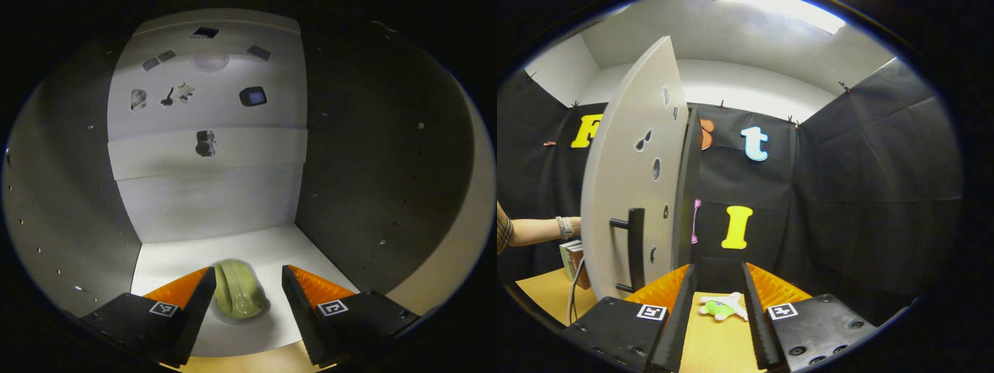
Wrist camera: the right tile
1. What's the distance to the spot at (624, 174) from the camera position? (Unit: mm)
The spot at (624, 174) sits about 144 mm away.
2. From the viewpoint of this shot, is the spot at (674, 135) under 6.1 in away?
No.
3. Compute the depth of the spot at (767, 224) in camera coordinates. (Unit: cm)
The camera is 98.5 cm from the spot at (767, 224).
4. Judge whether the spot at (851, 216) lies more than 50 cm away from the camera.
Yes.
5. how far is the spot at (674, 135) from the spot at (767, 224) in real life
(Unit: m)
Close to 0.821 m.
